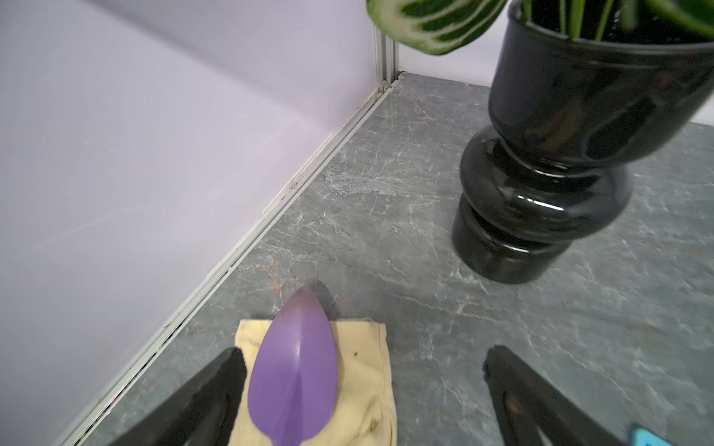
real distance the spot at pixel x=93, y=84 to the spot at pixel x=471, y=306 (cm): 33.8
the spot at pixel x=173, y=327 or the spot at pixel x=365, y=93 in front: spot at pixel x=173, y=327
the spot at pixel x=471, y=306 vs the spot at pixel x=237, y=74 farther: spot at pixel x=237, y=74
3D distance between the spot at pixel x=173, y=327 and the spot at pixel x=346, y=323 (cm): 18.0
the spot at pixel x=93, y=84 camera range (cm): 18.2
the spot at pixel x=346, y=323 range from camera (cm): 21.6
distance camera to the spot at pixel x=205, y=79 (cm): 24.2
